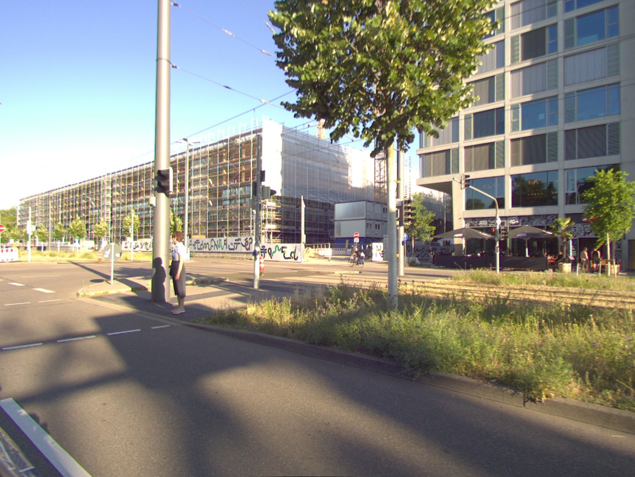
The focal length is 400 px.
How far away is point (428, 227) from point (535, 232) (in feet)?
33.3

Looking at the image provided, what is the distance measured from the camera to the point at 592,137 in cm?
3292

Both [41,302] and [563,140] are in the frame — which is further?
[563,140]

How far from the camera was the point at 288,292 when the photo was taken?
11.0 meters

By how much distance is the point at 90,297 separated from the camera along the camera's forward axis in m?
10.5

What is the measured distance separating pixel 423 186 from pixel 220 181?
47485 mm

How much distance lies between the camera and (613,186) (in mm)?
24412

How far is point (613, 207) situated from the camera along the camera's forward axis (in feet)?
79.8

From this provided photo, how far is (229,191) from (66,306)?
208 ft

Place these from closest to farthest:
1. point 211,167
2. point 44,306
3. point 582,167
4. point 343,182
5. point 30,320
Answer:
point 30,320
point 44,306
point 582,167
point 211,167
point 343,182

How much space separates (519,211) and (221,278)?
97.7 feet

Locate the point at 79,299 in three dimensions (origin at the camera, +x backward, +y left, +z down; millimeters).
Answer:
(-10433, 6368, 1594)

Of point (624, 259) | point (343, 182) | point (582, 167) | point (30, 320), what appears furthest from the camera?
point (343, 182)

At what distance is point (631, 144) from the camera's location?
31090 millimetres

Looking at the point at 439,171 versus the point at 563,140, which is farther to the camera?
the point at 439,171

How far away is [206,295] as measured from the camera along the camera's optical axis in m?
10.6

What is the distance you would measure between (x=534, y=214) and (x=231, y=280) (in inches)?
1182

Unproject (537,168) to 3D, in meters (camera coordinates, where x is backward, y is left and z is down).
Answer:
(-35.18, -19.28, -5.98)

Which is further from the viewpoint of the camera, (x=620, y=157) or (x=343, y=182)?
(x=343, y=182)

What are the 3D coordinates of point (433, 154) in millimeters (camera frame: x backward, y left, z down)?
(-41605, -12090, -8459)

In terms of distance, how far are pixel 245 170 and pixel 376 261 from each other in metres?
30.2

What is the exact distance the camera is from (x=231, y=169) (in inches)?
2820

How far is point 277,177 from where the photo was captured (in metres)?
65.7
